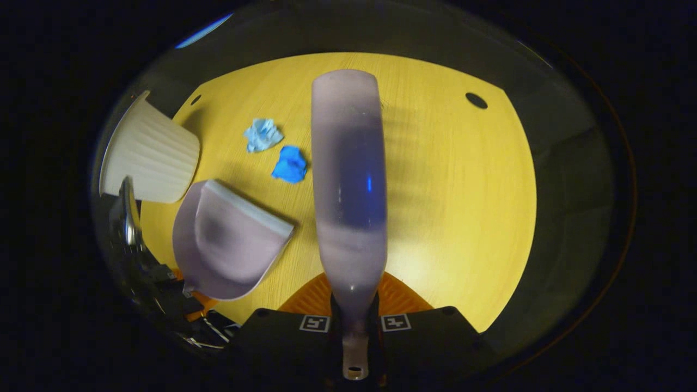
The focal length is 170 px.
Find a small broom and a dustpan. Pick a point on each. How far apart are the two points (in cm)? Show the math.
Small broom: at (348, 179), depth ≈ 8.1 cm
Dustpan: at (228, 239), depth ≈ 23.5 cm
Offset across the image ≈ 21.8 cm
Depth offset = 23.5 − 8.1 = 15.4 cm
Distance = √(offset across the image² + depth offset²) = √(21.8² + 15.4²) = 26.7 cm
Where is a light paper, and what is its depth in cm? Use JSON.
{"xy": [262, 134], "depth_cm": 24.2}
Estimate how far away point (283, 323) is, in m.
0.058
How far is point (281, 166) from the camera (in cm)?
21.7
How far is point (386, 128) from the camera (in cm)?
24.1
